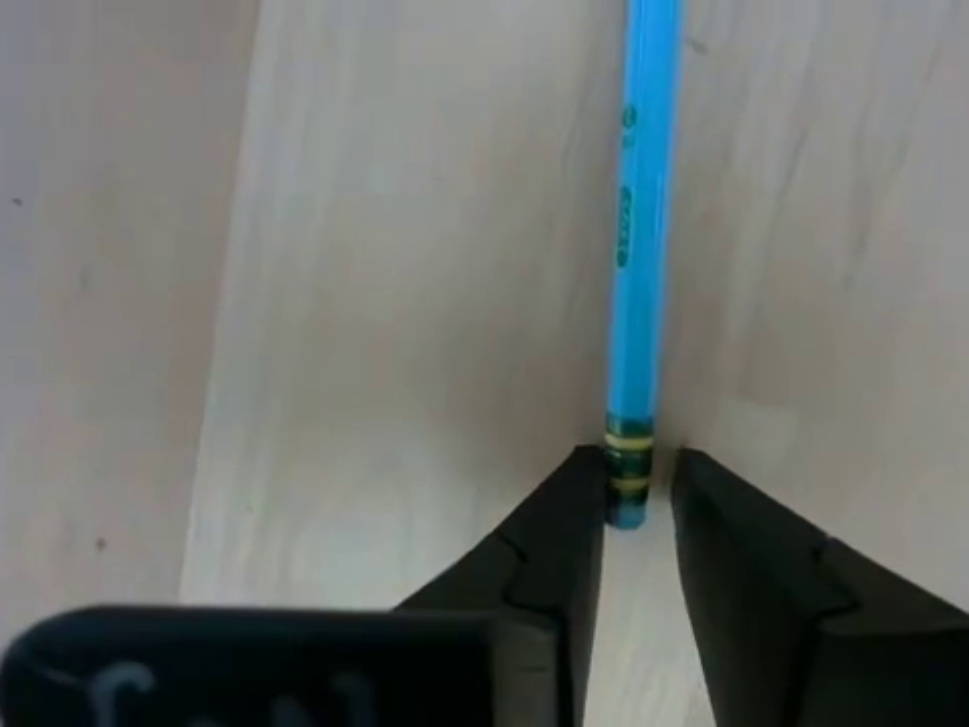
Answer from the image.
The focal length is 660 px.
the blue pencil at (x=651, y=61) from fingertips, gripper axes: right: 0.1 cm / up: 6.4 cm / back: 0.6 cm
